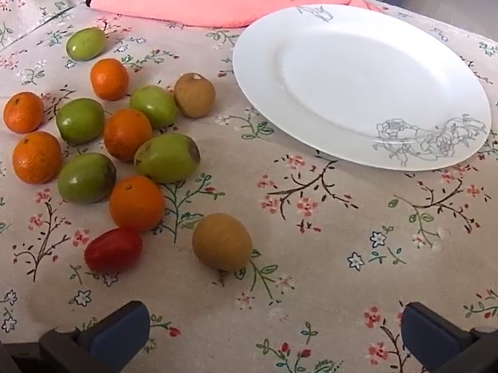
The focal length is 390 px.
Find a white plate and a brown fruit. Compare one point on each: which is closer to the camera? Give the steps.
White plate: pixel (362, 85), depth ≈ 28.7 cm
Brown fruit: pixel (194, 93), depth ≈ 23.9 cm
Depths: 23.9 < 28.7
Answer: brown fruit
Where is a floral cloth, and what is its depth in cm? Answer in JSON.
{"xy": [298, 331], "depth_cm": 18.6}
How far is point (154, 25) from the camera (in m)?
0.330
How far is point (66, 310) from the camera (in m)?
0.180
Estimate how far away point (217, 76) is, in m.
0.286
